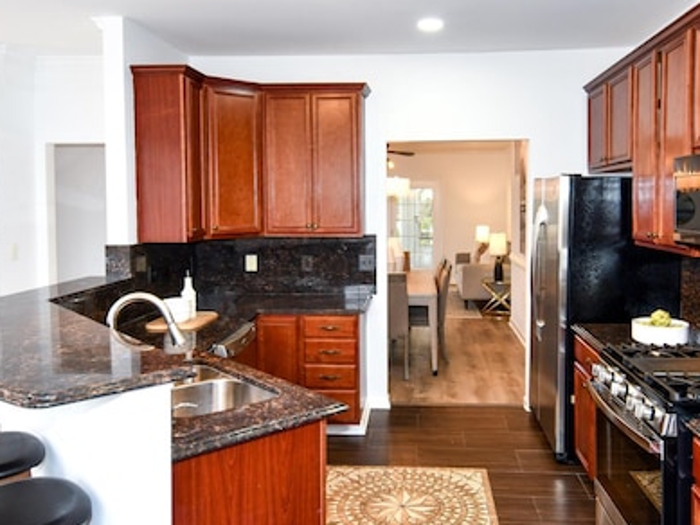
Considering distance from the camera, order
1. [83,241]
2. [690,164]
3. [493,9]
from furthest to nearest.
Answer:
[83,241], [493,9], [690,164]

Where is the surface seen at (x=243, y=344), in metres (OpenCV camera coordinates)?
(-0.53, 0.41, 3.66)

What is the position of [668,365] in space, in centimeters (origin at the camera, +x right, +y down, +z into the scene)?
(116, 38, 265)

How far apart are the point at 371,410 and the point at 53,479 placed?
137 inches

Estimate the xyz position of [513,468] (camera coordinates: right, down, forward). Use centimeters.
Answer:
(90, 113, 399)

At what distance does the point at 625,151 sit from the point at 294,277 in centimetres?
232

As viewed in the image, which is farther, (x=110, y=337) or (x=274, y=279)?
(x=274, y=279)

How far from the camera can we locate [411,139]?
16.7ft

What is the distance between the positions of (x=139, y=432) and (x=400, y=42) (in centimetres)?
355

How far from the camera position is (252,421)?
2.06m

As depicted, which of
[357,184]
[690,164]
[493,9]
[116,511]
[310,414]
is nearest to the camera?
[116,511]

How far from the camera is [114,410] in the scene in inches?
68.3

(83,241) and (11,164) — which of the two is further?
(83,241)

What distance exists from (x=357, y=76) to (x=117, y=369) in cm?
380

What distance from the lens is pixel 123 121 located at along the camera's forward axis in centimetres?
404

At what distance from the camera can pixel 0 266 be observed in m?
4.77

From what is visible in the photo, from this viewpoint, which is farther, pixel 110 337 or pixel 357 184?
pixel 357 184

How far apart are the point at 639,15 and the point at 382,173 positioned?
189 centimetres

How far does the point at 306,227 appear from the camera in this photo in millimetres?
4844

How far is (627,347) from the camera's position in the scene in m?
3.05

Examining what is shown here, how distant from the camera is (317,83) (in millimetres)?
4861

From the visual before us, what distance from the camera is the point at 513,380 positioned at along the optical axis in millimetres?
6057

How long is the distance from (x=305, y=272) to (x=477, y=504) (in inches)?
85.6
